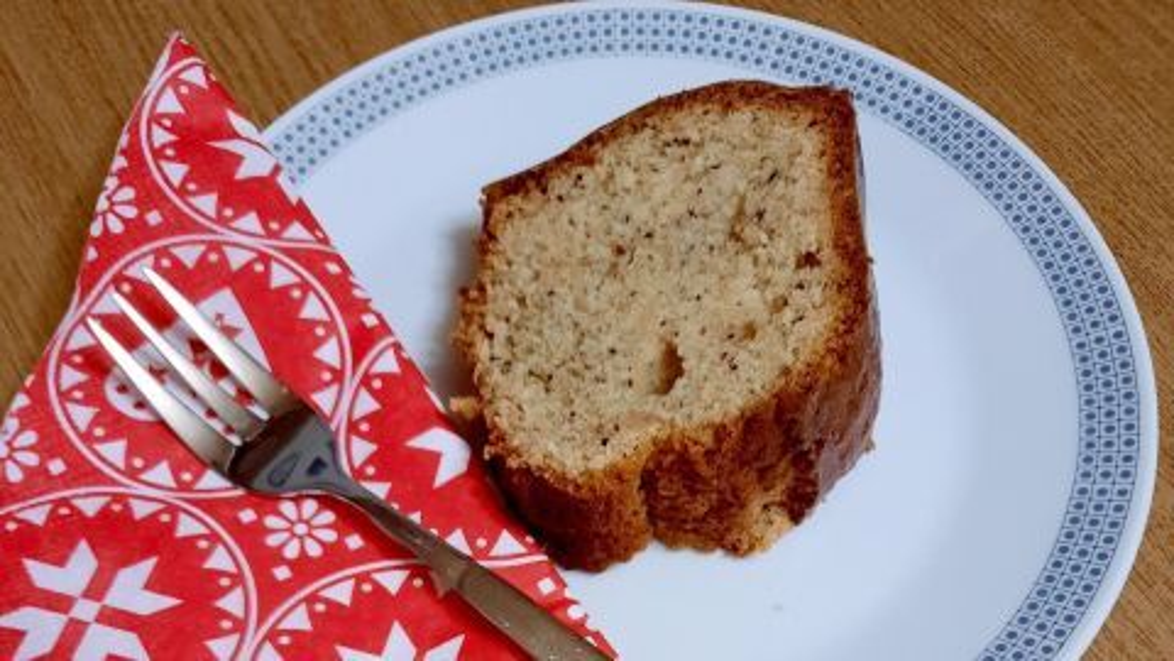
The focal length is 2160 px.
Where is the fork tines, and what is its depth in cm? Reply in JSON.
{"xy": [196, 378], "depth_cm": 39.3}
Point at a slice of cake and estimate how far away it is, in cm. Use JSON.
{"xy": [676, 326], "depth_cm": 39.8}
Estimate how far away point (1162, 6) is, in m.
0.48
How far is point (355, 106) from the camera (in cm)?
45.0
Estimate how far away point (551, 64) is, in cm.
45.9
